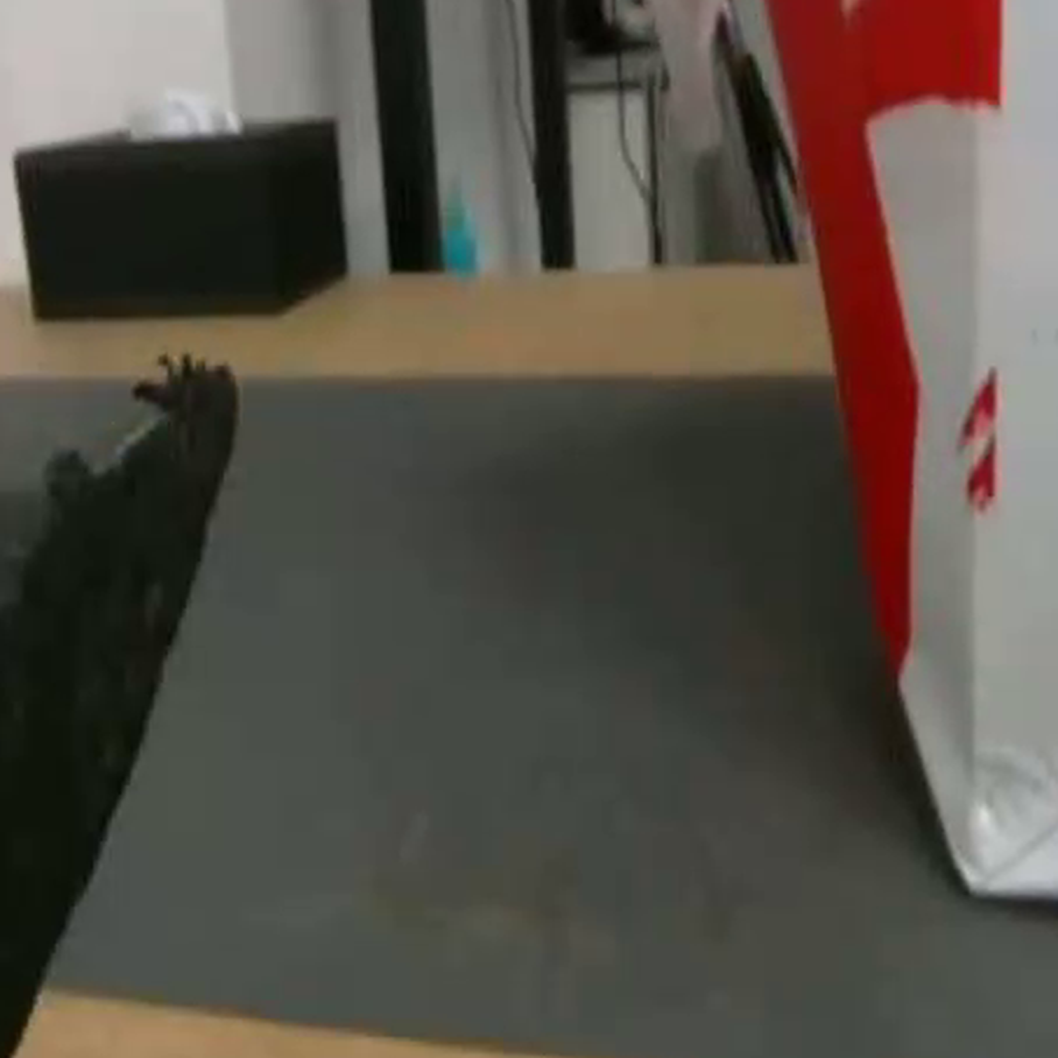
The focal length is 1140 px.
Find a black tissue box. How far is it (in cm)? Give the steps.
Pixel: (192, 224)
Edge pixels: (24, 234), (342, 212)
Size in the image = √((342 − 24)² + (234 − 212)²) = 319 px
Physical size ≈ 23.0 cm
Depth = focal length × physical size ÷ size in the image = 1140 × 23.0 ÷ 319 = 82.2 cm
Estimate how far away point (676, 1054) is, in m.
0.238
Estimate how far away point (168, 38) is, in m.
0.925
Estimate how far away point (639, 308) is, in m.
0.751
